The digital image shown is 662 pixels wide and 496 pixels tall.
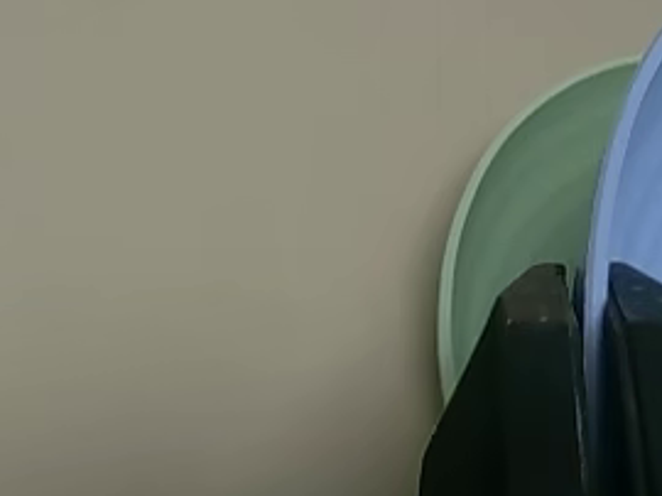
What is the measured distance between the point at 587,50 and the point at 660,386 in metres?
0.188

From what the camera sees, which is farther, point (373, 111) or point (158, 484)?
point (373, 111)

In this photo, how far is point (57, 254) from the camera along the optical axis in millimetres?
193

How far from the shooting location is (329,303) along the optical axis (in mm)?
196

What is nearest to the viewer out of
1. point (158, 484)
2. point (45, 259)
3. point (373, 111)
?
point (158, 484)

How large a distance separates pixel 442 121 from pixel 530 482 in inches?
6.30

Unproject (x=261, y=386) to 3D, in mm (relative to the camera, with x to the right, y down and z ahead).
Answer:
(-12, 25, 183)

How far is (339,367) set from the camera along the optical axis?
18.8cm

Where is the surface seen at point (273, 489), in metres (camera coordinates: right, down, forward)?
(-0.009, 0.042, 0.172)

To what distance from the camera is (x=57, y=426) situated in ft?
0.567

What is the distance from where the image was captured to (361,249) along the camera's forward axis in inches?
8.10

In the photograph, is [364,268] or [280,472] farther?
[364,268]

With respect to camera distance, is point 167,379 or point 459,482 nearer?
point 459,482

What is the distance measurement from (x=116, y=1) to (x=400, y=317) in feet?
0.340

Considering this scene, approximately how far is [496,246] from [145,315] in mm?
70

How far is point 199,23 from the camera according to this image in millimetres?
237

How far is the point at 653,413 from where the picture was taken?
0.284ft

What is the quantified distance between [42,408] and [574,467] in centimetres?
11.5

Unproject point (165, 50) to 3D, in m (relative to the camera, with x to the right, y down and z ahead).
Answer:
(-0.037, -0.046, 0.230)

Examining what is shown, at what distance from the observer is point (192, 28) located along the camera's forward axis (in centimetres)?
23.6

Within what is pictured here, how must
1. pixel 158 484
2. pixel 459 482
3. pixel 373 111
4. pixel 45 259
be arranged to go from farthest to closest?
1. pixel 373 111
2. pixel 45 259
3. pixel 158 484
4. pixel 459 482

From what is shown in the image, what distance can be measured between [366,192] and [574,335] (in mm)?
118

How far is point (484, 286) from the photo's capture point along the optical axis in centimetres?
19.1
